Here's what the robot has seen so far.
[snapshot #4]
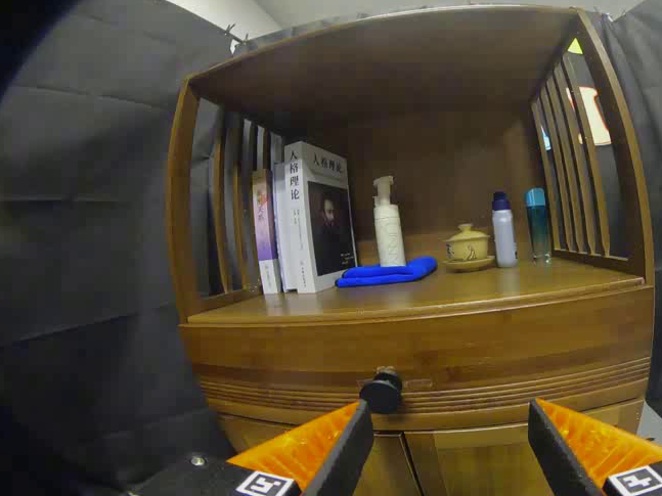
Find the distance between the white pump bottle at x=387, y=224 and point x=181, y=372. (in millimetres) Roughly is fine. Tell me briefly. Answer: approx 787 mm
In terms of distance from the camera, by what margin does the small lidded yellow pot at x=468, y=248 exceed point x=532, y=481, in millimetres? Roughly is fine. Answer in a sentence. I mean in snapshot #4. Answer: The gap is 251 mm.
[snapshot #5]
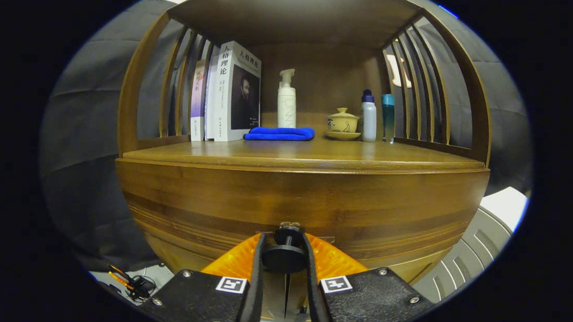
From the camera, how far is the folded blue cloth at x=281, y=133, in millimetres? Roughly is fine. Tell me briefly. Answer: Around 333 mm.
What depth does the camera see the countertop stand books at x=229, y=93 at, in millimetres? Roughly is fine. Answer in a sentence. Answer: It's about 301 mm away.
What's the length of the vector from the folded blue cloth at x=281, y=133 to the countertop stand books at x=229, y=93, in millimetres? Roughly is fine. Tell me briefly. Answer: About 143 mm, straight-line.
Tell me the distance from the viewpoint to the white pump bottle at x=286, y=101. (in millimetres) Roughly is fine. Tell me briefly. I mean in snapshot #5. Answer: 361 mm or so.
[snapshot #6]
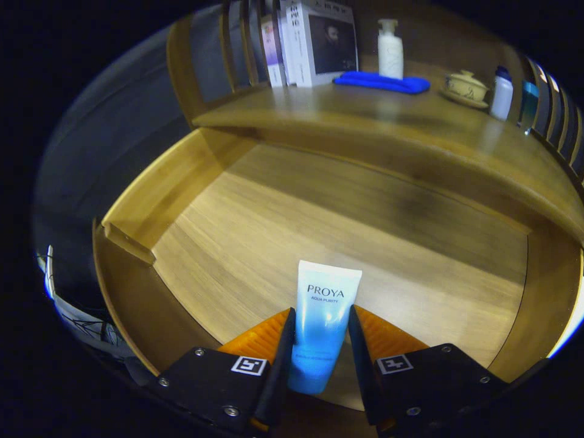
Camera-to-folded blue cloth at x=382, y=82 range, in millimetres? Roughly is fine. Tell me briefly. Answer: Estimated at 202 mm.
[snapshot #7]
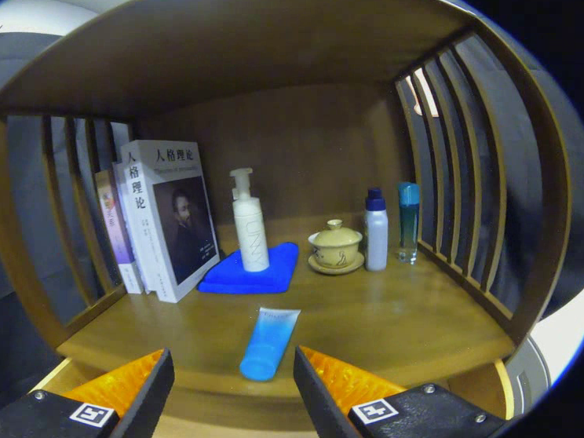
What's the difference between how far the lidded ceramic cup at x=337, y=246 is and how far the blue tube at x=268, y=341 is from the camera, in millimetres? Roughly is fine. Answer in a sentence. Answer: I'd say 158 mm.
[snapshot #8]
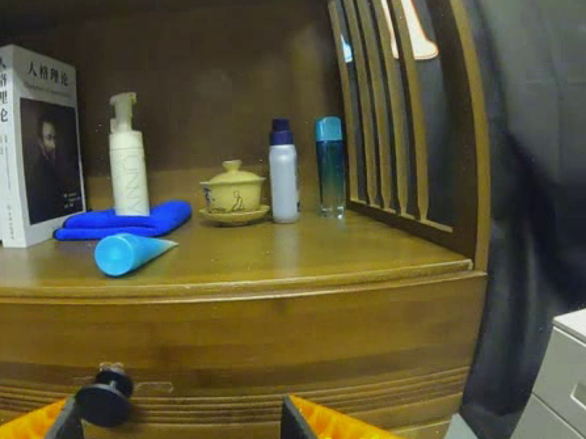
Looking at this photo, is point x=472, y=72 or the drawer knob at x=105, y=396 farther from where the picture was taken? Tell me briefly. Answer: Farther: point x=472, y=72
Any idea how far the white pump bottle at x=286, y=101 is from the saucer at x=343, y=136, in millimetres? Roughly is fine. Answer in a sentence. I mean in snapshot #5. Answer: It comes to 155 mm.
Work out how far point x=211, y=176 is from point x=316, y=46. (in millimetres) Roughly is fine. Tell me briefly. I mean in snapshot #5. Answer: Close to 534 mm.
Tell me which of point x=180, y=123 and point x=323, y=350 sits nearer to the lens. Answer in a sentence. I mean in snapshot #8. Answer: It looks like point x=323, y=350 is nearer.
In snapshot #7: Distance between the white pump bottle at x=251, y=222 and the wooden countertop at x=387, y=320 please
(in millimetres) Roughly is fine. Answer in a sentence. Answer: I'd say 241 mm.
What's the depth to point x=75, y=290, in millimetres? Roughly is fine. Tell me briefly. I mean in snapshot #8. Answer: Around 256 mm.
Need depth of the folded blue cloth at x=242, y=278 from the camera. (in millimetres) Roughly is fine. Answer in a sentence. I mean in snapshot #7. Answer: It's 351 mm away.
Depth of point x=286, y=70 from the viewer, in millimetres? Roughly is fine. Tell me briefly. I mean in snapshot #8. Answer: 603 mm, roughly.
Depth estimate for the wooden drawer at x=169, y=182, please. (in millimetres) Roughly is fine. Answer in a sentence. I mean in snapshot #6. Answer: I'd estimate 241 mm.
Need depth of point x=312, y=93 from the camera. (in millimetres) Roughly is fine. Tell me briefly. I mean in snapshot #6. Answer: Somewhere near 220 mm.
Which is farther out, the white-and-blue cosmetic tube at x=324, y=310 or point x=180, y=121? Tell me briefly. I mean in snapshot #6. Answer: point x=180, y=121
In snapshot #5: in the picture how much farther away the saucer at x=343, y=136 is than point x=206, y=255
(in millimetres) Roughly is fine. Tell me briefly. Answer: Around 182 mm deeper.
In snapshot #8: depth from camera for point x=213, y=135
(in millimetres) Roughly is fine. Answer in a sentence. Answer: The camera is 597 mm from point x=213, y=135.
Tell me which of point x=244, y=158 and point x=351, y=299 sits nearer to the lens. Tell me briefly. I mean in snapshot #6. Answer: Point x=351, y=299, it seems.
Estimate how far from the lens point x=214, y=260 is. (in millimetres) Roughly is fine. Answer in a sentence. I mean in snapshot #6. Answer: It's roughly 204 mm from the lens.
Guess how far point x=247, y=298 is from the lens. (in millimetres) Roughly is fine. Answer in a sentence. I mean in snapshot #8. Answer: It's 262 mm away.
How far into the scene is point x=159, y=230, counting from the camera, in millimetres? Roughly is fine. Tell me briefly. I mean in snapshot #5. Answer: Roughly 168 mm.
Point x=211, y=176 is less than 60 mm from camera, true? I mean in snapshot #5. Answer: No.
